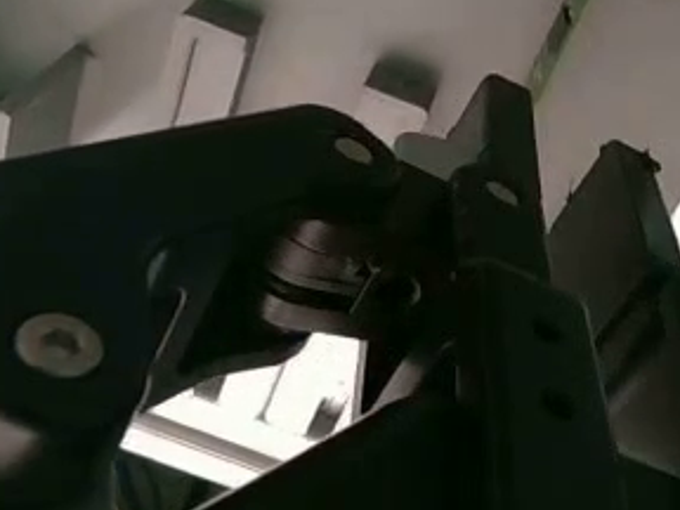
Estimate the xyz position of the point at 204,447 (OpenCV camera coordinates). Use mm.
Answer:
(-46, 67, 341)

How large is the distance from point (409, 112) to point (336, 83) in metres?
0.022

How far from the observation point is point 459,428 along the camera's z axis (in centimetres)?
8.5

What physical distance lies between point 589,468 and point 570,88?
0.170 m

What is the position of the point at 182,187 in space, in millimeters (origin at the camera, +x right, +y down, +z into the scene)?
(-16, -7, 98)

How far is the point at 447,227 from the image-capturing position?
114 mm

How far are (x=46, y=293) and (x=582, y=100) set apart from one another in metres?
0.179

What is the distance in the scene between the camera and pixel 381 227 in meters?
0.117

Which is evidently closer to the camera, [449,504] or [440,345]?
[449,504]

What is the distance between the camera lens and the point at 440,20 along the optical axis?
0.229 m

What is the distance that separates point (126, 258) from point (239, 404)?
0.244m

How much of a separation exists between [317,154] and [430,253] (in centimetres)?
1.9

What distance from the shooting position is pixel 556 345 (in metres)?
0.090

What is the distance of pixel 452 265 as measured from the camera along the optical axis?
4.22 inches

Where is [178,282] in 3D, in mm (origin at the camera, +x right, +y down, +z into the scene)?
(-16, 3, 97)

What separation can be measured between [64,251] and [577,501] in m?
0.048

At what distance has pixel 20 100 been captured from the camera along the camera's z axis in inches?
9.13

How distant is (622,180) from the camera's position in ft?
0.465

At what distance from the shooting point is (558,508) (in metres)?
0.072
